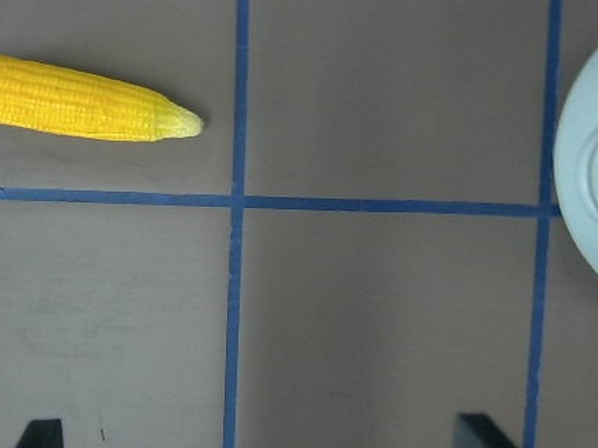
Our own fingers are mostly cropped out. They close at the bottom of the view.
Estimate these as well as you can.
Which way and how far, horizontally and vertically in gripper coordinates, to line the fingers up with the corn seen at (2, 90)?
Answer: 0.158 metres left, 0.107 metres up.
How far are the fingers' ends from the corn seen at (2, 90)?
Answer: Approximately 0.365 metres.
